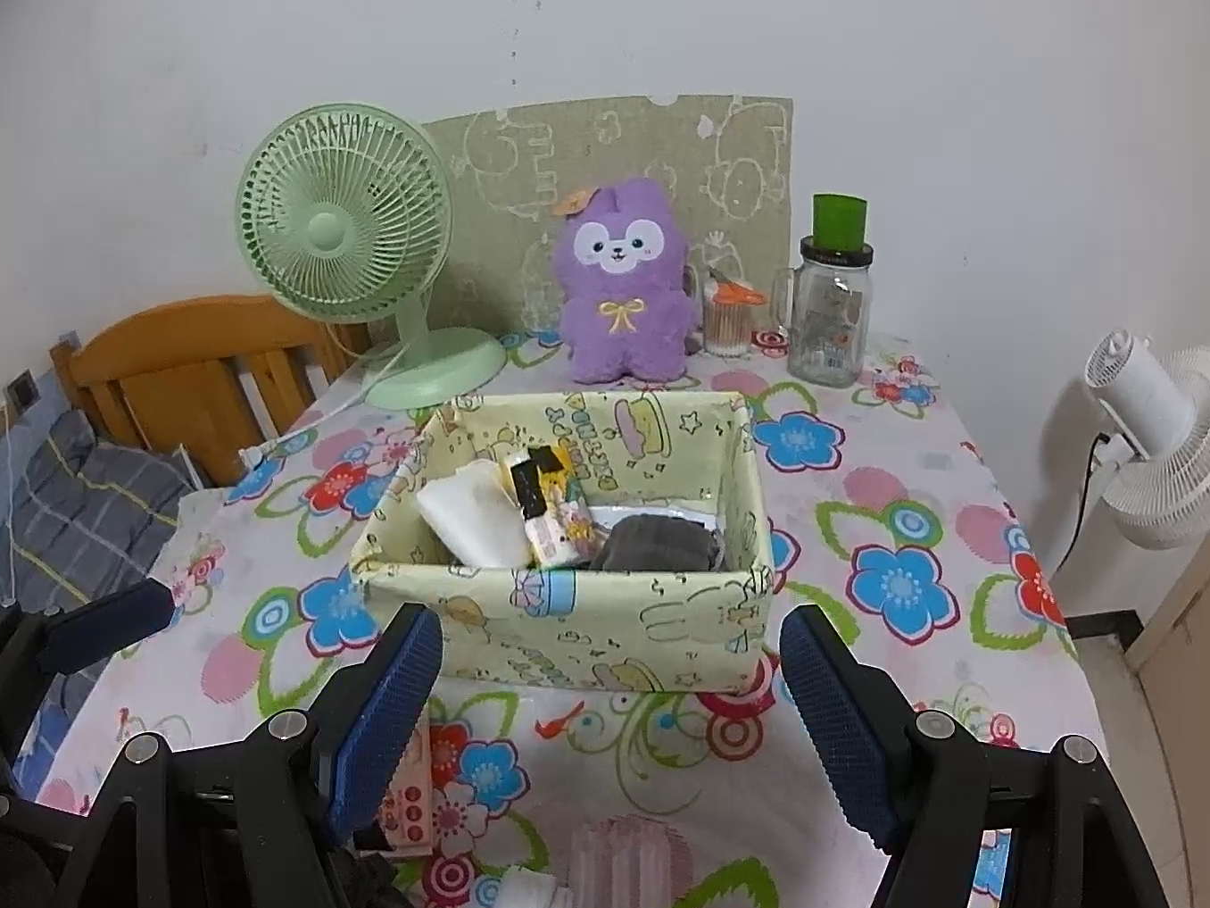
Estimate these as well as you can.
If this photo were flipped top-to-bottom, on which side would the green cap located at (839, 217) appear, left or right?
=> right
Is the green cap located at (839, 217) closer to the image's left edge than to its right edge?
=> no
